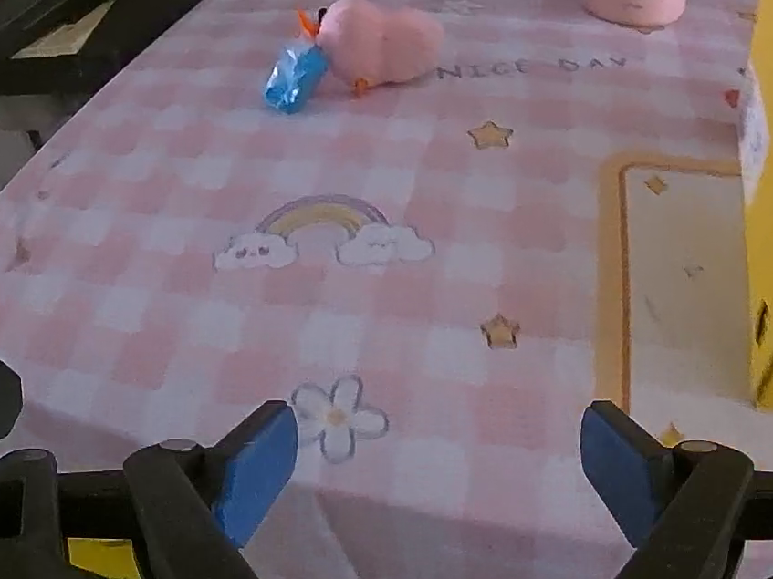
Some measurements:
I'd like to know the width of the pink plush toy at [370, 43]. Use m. about 0.05 m
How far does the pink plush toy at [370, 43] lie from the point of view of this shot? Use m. about 0.39 m
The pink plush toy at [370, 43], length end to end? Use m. about 0.08 m
